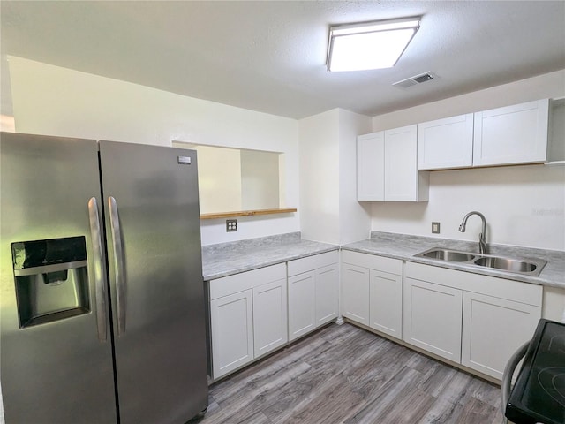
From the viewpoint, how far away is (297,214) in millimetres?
3201

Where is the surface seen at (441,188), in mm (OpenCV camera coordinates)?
(1624, -238, 2623)

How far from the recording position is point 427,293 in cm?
217

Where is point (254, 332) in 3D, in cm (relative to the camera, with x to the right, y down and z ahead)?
(-23, 99, 212)

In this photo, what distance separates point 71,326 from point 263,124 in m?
2.32

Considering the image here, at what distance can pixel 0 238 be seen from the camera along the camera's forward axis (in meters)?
1.02

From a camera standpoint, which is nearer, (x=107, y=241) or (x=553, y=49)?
(x=107, y=241)

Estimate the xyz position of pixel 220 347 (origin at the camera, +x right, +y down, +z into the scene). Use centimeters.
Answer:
(-46, 101, 192)

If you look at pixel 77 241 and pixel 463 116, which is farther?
pixel 463 116

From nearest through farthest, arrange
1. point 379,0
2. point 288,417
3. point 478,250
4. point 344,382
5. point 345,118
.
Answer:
point 379,0 < point 288,417 < point 344,382 < point 478,250 < point 345,118

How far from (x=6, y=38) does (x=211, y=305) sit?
6.37 feet

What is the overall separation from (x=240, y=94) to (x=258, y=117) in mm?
516

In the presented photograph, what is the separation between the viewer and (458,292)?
6.54 ft

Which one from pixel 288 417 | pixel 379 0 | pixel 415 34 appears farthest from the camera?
pixel 288 417

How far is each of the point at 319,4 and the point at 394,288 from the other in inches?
87.5

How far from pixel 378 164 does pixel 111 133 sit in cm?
246

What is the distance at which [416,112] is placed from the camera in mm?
2758

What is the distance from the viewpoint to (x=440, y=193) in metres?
2.63

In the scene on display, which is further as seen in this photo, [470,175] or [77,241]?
[470,175]

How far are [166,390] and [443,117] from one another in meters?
3.19

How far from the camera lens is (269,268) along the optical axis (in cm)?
220

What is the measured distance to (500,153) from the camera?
202 centimetres

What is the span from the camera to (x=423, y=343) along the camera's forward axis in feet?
7.31
